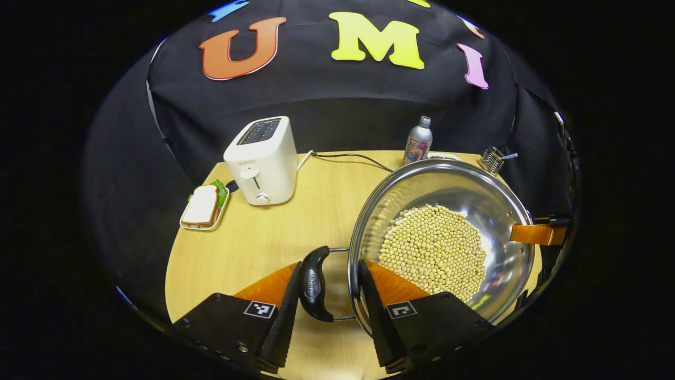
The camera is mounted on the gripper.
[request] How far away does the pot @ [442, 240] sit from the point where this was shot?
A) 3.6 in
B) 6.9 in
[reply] B
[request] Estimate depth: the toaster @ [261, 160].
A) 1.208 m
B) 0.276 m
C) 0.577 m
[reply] B
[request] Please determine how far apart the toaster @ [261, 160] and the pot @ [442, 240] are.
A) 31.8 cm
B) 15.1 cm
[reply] A
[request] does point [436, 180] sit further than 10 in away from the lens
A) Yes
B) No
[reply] B
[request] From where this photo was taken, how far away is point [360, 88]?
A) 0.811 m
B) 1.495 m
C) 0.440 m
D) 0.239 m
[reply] C
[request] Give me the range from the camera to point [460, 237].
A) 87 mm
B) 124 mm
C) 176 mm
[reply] C
